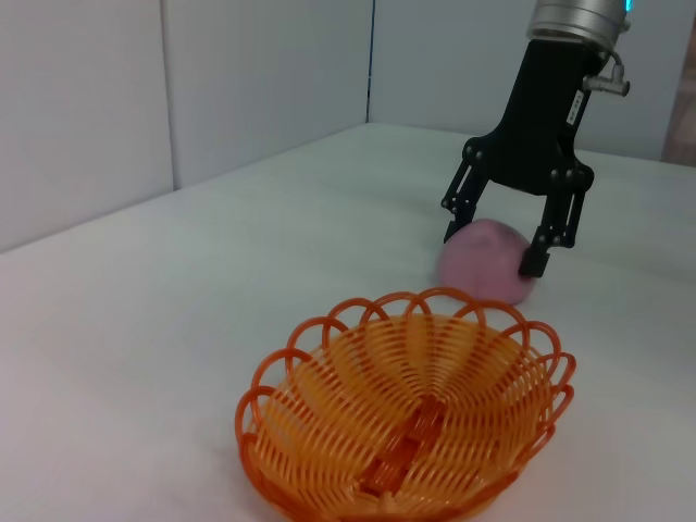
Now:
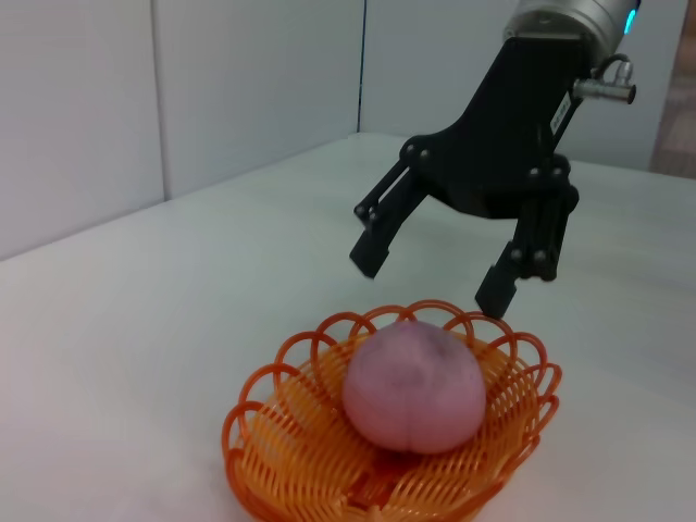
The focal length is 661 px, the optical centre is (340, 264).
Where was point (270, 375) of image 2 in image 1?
[282, 360]
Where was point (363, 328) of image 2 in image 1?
[374, 315]
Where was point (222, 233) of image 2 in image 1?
[231, 222]
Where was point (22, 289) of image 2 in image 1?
[33, 276]
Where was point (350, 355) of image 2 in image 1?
[362, 340]
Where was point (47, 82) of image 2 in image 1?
[57, 69]
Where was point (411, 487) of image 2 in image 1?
[423, 474]
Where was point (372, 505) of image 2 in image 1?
[384, 491]
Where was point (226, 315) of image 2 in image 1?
[237, 303]
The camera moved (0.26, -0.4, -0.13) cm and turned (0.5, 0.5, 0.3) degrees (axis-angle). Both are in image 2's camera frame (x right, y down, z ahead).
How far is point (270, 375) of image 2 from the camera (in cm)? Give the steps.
Match in image 1: (282, 360)
Lens distortion: small
Corrected for the turn = (282, 360) rotated by (-0.5, -0.5, -0.3) degrees = (277, 366)
Shift in y = 366 - 375 = -9 px, too small to triangulate
Depth by eye ≈ 35.0 cm
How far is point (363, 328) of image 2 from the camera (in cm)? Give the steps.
Match in image 1: (374, 315)
Lens distortion: small
Corrected for the turn = (374, 315) rotated by (-0.5, -0.5, -0.3) degrees = (369, 321)
Shift in y = 321 - 328 = -7 px, too small to triangulate
Depth by eye ≈ 40.2 cm
